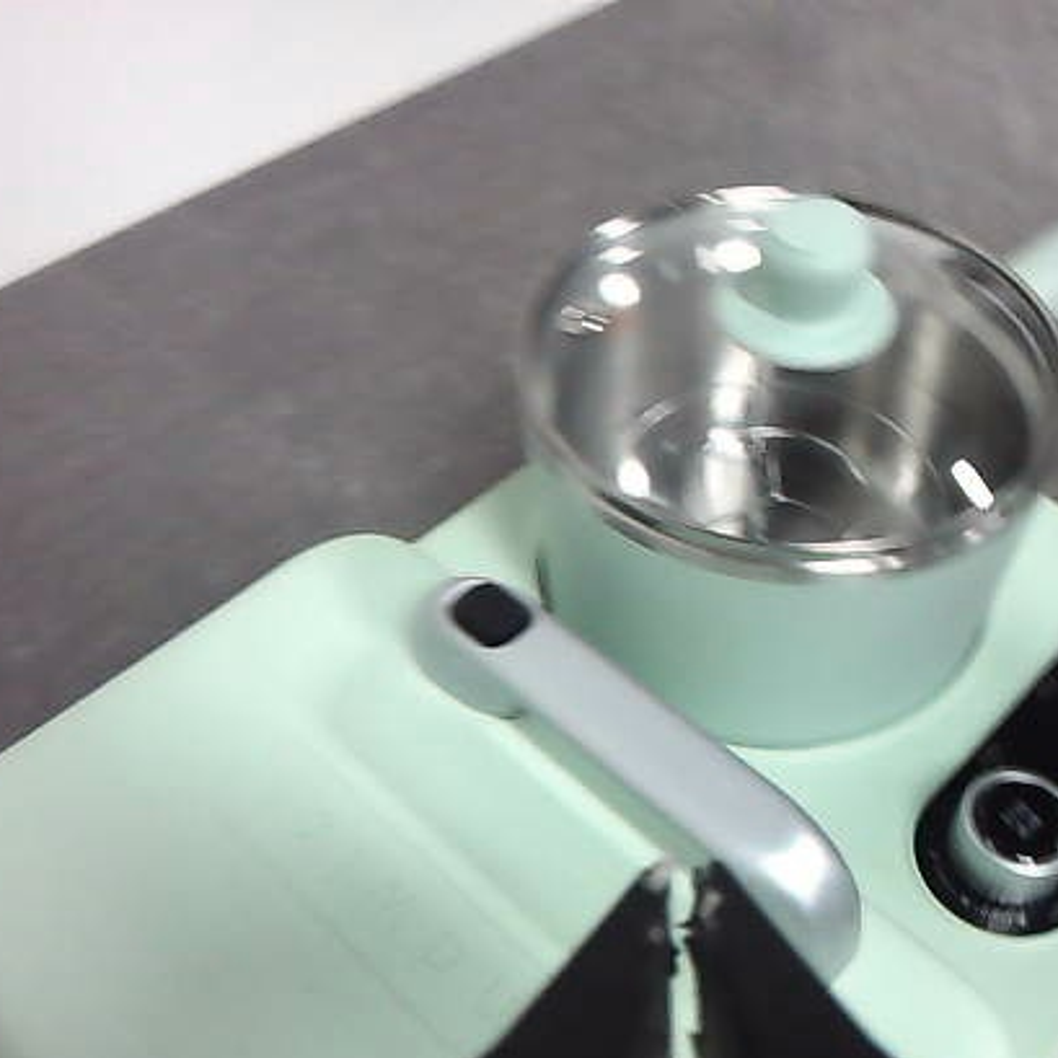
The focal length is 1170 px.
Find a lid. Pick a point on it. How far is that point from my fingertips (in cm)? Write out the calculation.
Where the fingertips would meet: pixel (693, 903), depth ≈ 12.3 cm
Lid: pixel (787, 350), depth ≈ 31.5 cm
Forward = object depth − fingertip depth = 31.5 − 12.3 = 19.2 cm
Right of the fingertips ≈ 2.7 cm
Down from the fingertips ≈ -10.2 cm
Straight-line distance = √(forward² + right² + down²) = √(19.2² + 2.7² + (-10.2)²) = 21.9 cm
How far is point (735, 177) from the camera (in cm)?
65.1
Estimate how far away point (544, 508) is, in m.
0.339
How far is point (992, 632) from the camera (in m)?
0.393
